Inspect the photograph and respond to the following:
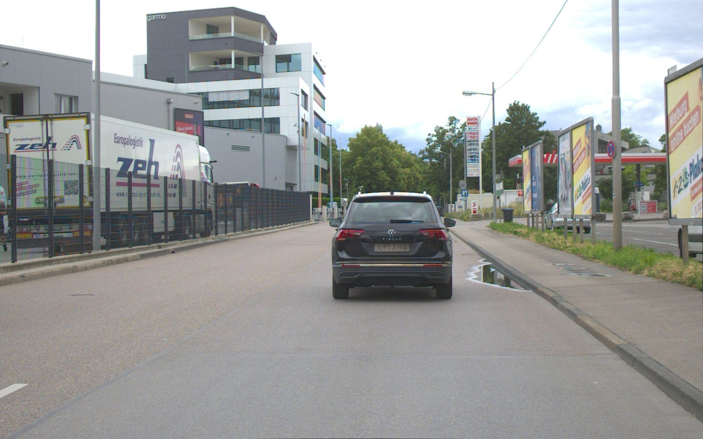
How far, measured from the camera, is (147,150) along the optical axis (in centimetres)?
4077

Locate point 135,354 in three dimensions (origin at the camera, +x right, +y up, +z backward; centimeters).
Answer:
(-209, -136, -1227)

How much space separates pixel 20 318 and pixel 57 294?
12.1 feet

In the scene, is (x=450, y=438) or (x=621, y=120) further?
(x=621, y=120)

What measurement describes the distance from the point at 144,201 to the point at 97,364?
76.7ft

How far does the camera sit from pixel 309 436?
321 inches

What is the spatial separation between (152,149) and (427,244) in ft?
82.1

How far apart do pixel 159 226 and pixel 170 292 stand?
55.2 ft

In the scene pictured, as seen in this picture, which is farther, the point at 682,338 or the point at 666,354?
the point at 682,338

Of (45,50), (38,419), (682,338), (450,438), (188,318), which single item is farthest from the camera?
(45,50)

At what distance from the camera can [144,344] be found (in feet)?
42.7

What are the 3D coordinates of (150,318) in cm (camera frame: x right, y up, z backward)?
(-252, -130, -1587)

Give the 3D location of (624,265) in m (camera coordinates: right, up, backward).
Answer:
(5.64, -1.02, -25.68)

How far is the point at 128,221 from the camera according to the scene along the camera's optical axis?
108 feet

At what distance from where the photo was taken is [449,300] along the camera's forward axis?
18401 mm

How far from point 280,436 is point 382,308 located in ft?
30.5

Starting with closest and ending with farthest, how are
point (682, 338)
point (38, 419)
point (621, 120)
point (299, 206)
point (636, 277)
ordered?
1. point (38, 419)
2. point (682, 338)
3. point (636, 277)
4. point (621, 120)
5. point (299, 206)

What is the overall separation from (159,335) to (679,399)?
21.0 ft

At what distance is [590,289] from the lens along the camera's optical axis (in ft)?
63.9

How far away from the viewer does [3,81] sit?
206ft

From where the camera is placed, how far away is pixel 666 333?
43.5ft

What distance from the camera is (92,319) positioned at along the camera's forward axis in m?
15.7

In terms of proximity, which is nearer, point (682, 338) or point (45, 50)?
point (682, 338)
